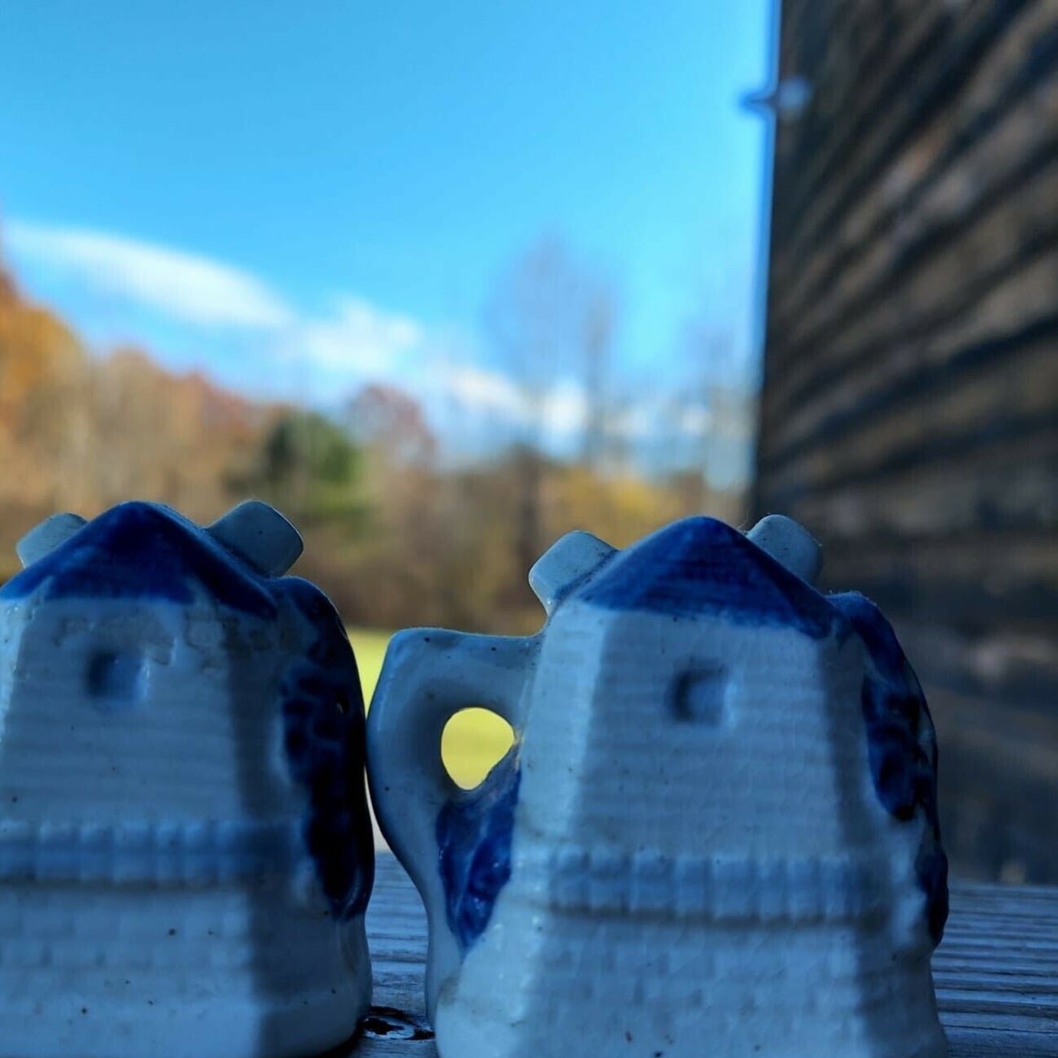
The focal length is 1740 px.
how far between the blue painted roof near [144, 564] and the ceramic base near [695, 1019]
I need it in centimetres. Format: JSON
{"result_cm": 6.4}

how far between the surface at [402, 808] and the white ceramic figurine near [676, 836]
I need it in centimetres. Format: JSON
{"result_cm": 2.7}

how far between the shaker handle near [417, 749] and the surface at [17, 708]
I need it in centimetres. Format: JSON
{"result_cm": 3.7}

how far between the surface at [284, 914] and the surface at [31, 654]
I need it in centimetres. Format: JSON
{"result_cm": 3.3}

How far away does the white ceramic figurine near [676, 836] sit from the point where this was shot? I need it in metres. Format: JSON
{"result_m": 0.154}

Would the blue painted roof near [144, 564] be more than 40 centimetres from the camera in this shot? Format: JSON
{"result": false}

